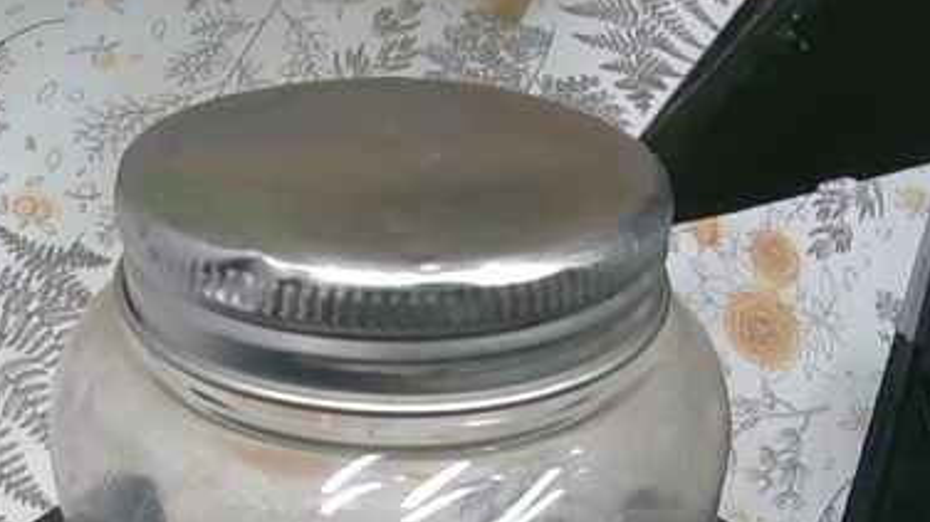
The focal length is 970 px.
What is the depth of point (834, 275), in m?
0.471
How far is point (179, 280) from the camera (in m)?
0.076
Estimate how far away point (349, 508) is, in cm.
7.5
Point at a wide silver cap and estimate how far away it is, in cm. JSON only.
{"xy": [374, 236], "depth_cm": 7.6}
